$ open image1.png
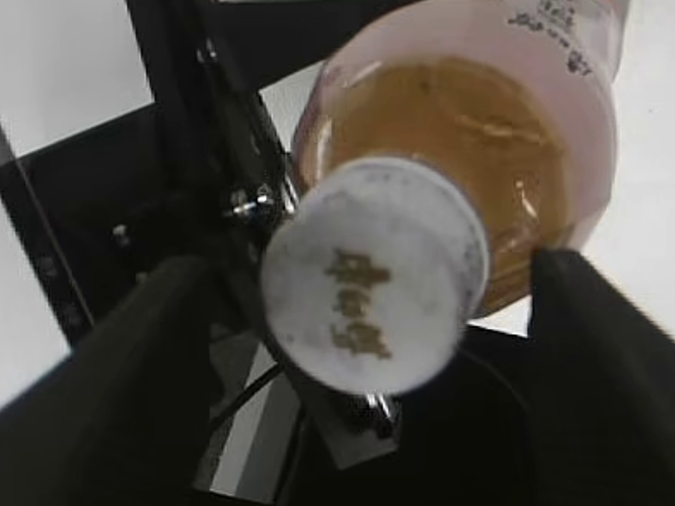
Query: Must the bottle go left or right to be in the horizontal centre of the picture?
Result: left
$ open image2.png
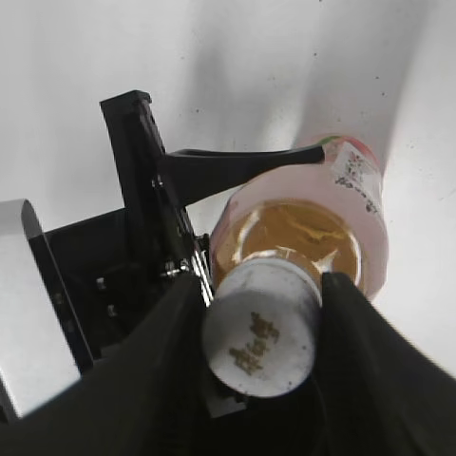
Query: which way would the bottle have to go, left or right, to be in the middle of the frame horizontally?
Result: left
